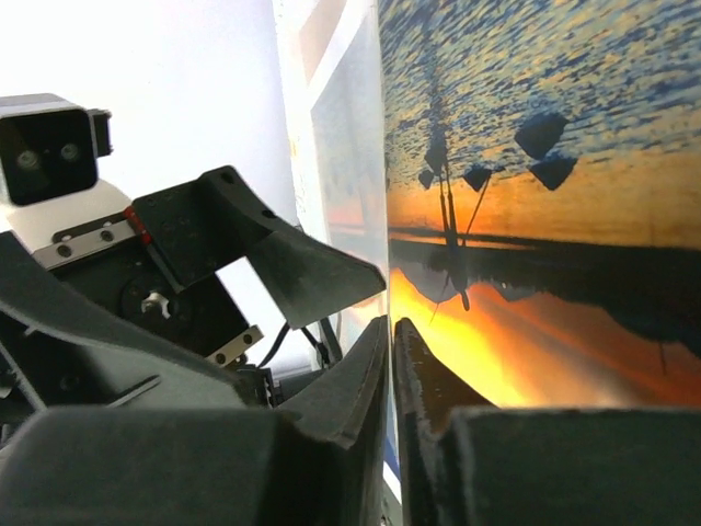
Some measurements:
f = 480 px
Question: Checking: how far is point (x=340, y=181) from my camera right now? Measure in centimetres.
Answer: 33.9 centimetres

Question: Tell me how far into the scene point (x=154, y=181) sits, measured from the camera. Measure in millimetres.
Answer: 644 millimetres

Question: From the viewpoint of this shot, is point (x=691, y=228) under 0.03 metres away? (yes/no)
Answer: No

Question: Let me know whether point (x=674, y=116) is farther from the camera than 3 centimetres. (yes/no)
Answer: Yes

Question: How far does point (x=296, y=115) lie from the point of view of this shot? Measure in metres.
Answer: 0.505 metres

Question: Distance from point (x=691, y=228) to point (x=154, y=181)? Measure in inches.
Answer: 25.9 inches

